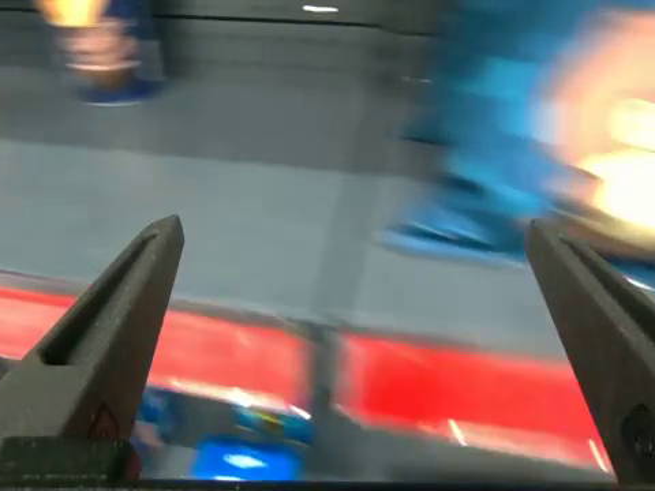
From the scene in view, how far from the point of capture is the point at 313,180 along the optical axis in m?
0.329

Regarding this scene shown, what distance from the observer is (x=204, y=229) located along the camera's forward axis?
0.282 m

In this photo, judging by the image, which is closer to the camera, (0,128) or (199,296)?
(199,296)

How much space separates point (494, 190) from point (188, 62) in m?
0.355

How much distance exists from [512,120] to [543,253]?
15.6 centimetres

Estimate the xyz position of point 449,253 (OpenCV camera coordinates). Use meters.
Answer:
(0.073, 0.004, 0.267)

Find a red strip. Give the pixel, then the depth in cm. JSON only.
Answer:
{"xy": [464, 389], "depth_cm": 22.8}

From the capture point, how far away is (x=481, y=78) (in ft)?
0.859

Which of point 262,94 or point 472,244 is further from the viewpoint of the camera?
point 262,94

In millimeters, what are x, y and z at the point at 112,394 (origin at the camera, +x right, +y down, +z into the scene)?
(-39, 27, 80)

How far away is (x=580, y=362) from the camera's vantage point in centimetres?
9.8

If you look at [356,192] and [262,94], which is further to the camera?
[262,94]

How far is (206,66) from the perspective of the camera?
0.463 meters

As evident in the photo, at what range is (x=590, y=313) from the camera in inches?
3.69

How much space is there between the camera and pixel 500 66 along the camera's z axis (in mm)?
252

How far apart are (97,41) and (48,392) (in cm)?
38.7

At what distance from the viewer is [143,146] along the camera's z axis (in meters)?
0.361

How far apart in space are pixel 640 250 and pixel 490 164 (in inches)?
3.91
